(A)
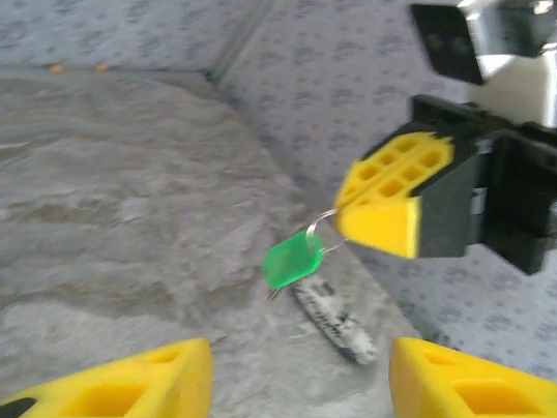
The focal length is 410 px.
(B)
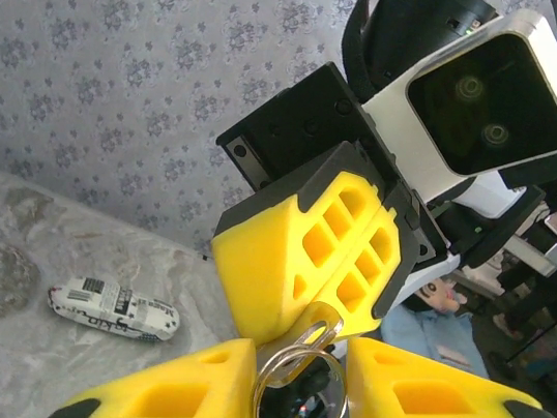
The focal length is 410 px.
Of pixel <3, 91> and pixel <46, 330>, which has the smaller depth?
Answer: pixel <46, 330>
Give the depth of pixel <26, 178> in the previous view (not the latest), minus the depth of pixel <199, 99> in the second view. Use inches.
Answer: -8.4
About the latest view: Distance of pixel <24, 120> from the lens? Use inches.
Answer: 26.8
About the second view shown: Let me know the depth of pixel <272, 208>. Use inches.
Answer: 4.6
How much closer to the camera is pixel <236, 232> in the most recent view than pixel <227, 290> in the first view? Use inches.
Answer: 16.2
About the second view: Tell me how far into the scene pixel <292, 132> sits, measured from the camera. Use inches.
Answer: 6.5
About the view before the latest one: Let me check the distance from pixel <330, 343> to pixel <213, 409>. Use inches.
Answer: 8.6
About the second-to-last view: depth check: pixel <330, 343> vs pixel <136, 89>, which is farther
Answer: pixel <136, 89>
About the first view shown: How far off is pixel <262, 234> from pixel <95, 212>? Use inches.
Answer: 10.0
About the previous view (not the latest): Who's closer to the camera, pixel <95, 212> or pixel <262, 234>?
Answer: pixel <95, 212>
